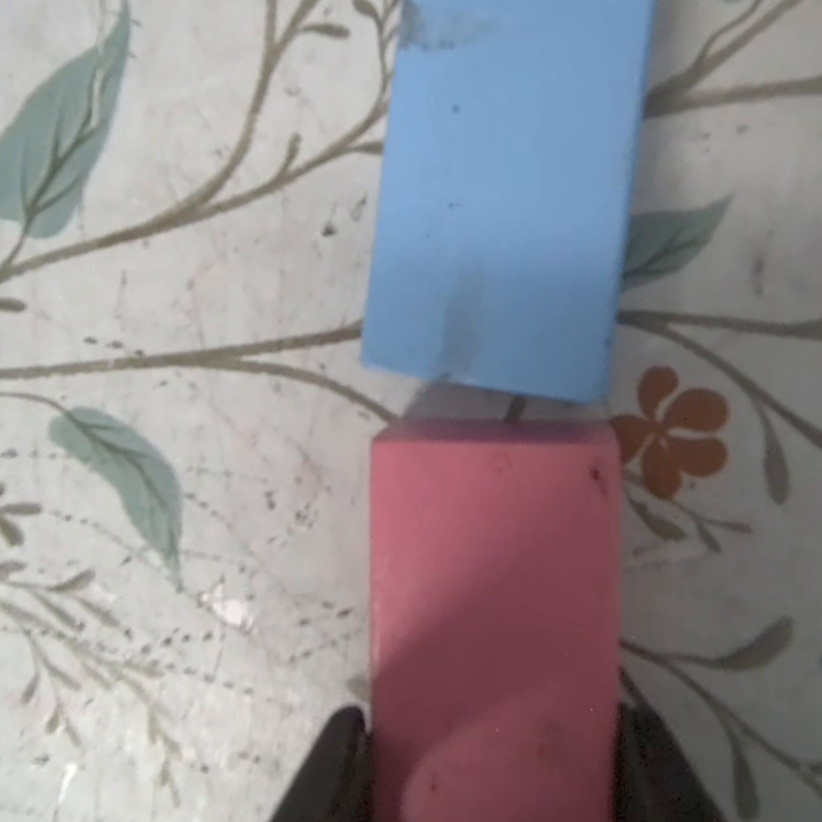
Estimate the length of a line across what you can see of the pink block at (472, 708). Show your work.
Physical span ≈ 2.8 cm
Edge pixels: (371, 708), (617, 708)
Span in pixels = 617 - 371 = 246 px
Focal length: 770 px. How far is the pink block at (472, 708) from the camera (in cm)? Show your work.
Depth = focal length · physical span / span in pixels = 770 · 2.8 / 246 = 8.8 cm
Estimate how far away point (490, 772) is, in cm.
8.8
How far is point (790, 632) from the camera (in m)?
0.100
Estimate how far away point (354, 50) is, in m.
0.103
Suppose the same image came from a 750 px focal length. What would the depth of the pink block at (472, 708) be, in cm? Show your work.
Depth = focal length · physical span / span in pixels = 750 · 2.8 / 246 = 8.5 cm
